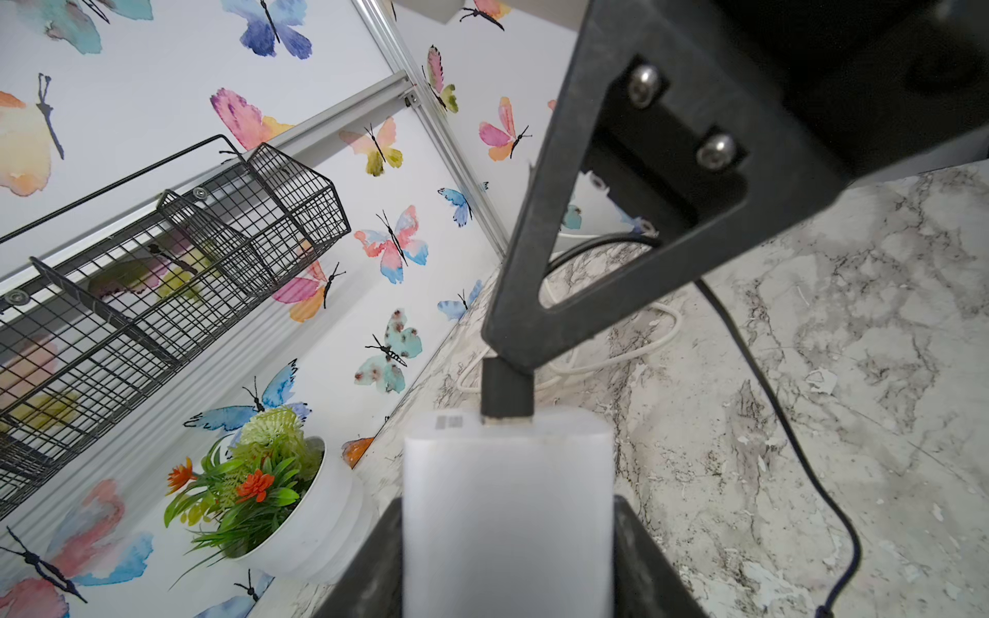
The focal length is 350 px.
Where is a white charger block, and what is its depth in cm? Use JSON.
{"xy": [506, 500], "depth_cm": 6.6}
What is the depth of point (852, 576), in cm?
20.9
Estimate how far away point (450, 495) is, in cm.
6.6
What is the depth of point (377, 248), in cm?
61.8
